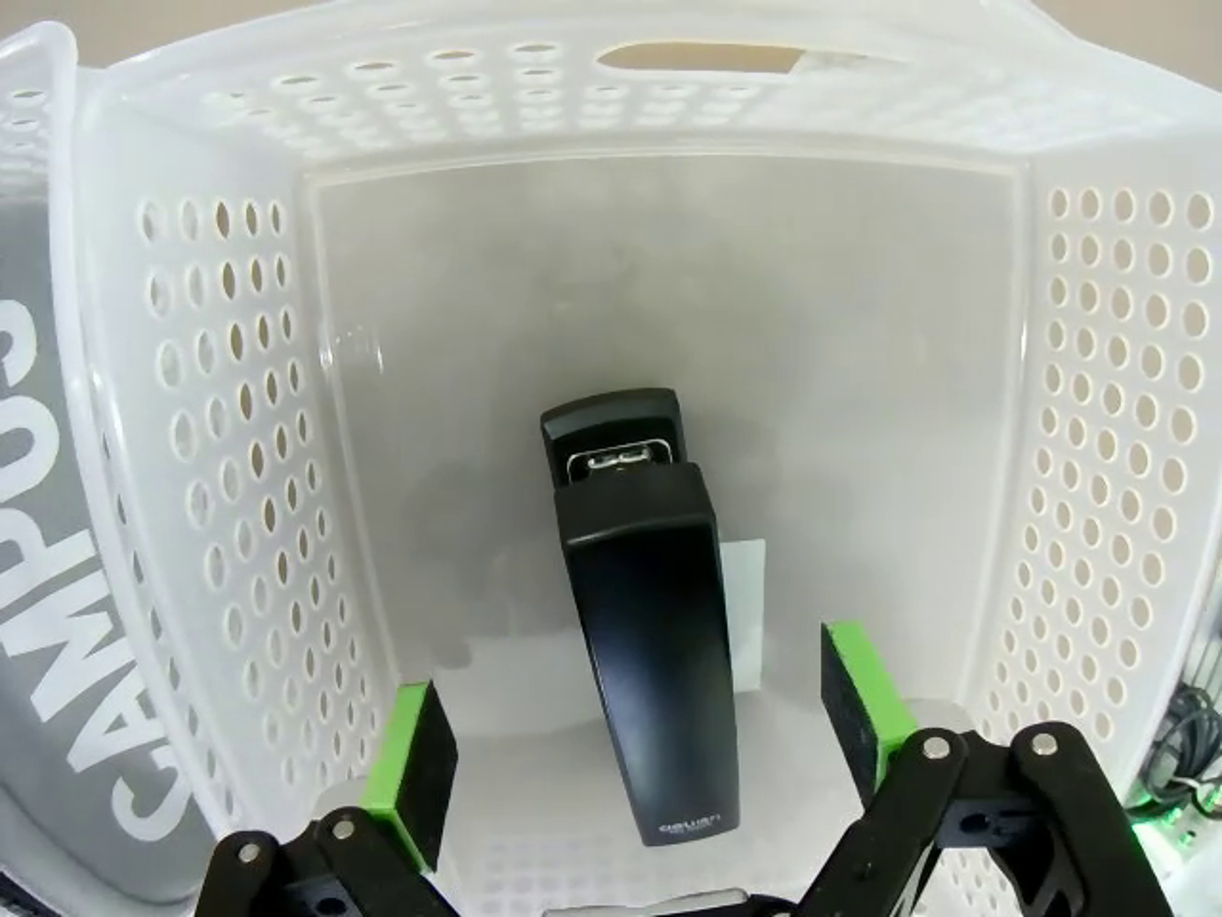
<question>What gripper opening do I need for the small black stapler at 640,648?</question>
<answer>About 2.9 centimeters.</answer>
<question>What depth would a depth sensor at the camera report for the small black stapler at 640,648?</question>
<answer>About 13.9 centimeters.</answer>
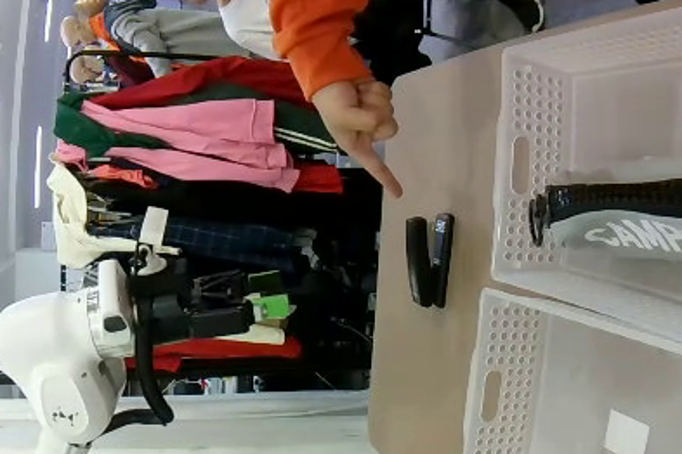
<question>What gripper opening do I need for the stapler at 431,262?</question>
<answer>About 5.5 centimeters.</answer>
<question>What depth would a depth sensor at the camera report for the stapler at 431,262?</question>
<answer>About 77.9 centimeters.</answer>
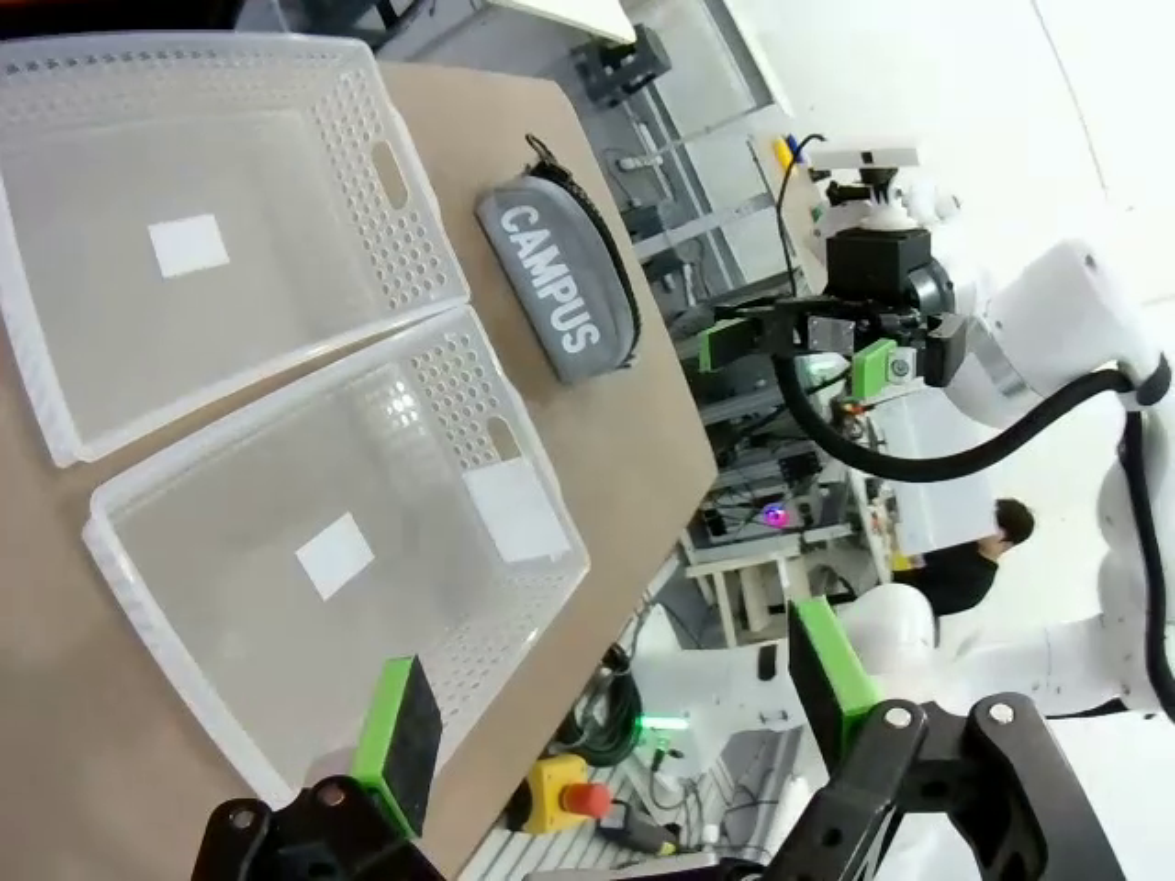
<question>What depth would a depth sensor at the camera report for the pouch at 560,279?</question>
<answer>About 61.6 centimeters.</answer>
